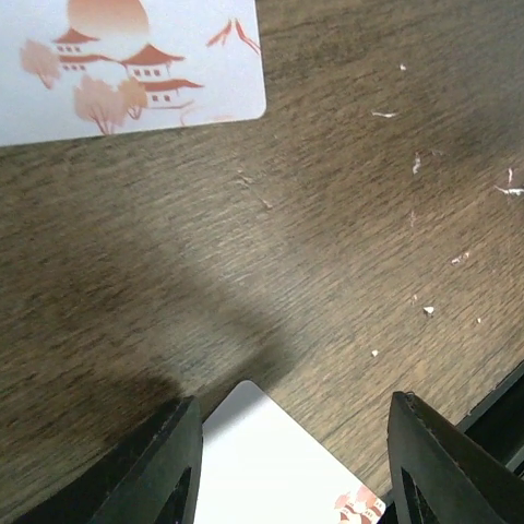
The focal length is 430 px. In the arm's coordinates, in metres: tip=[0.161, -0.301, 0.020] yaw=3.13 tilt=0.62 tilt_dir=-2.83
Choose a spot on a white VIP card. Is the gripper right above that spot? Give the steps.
White VIP card: pixel (34, 70)
Where the gripper would land: (261, 392)
Gap right in the image ≈ -0.040 m
Gap up in the image ≈ 0.071 m
Image right, in the arm's axes = (cos(yaw), sin(yaw)) = (cos(3.13), sin(3.13)) = (-1.000, 0.012)
Image up, in the arm's axes = (-sin(yaw), cos(yaw)) = (-0.012, -1.000)
Move = gap right * image right + gap up * image up = -0.040 * (-1.000, 0.012) + 0.071 * (-0.012, -1.000) = (0.039, -0.071) m
New position = tip + move = (0.161, -0.301) + (0.039, -0.071) = (0.200, -0.372) m
Length of the move = sqrt(0.039^2 + (-0.071)^2) = 0.081 m
Lined up (within 0.02 m)? 0.081 >= 0.02, so no
